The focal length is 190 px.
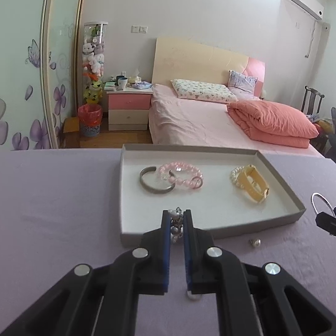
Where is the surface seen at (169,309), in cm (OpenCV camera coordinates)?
(-0.1, 16.3, 17.3)

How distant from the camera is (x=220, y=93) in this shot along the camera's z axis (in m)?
1.816

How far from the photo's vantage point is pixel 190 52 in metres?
1.853

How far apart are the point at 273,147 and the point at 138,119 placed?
135.8 cm

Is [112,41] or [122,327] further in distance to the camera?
[112,41]

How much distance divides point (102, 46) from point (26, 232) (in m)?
1.952

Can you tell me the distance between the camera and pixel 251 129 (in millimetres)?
1295

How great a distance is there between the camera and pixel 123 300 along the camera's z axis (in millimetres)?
47

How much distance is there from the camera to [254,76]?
2115mm

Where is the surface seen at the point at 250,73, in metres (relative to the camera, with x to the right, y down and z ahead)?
(1.066, -1.250, 2.087)

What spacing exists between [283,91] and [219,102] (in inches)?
59.10

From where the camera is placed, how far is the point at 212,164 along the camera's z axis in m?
0.409

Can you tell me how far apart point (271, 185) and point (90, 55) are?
194.2cm

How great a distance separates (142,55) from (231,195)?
203.3cm

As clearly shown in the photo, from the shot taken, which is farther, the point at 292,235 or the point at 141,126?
the point at 141,126

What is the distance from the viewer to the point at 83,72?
1.675 metres

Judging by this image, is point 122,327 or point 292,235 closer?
point 122,327

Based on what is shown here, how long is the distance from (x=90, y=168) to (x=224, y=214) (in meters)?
0.265

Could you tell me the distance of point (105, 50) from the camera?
1710mm

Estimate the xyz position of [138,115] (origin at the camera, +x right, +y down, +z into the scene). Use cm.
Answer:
(-31.2, -55.5, 192.5)

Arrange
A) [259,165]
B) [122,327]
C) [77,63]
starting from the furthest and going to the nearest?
[77,63], [259,165], [122,327]

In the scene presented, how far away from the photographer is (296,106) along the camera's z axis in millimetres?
2591

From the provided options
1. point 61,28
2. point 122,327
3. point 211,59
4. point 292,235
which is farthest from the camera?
point 211,59
